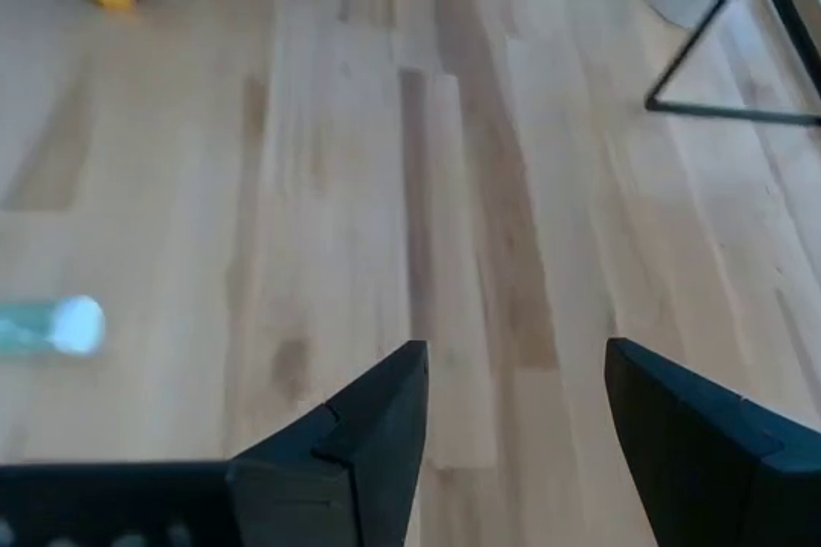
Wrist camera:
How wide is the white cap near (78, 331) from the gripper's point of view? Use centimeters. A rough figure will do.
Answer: approx. 2 centimeters
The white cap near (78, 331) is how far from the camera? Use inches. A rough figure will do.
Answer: approx. 9 inches
